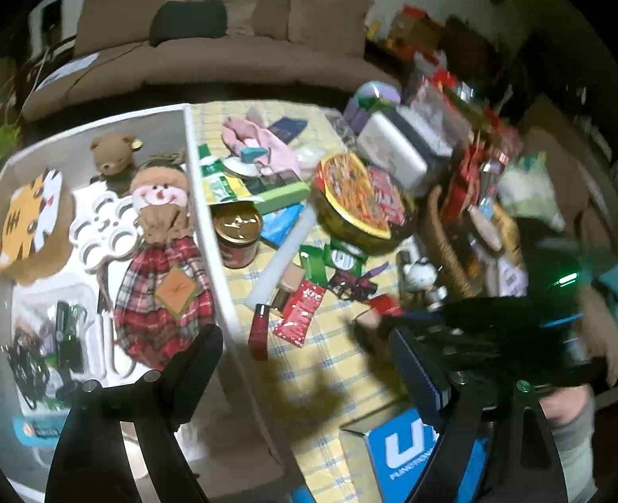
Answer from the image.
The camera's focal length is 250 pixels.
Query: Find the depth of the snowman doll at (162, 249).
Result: It's about 21.5 centimetres away.
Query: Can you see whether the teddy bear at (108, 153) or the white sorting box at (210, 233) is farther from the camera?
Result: The teddy bear, I'd say.
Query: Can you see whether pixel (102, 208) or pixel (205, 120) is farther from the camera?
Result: Pixel (205, 120), it's more distant.
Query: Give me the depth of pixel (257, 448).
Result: Close to 17.0 centimetres.
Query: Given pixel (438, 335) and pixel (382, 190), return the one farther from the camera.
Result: I'd go with pixel (382, 190).
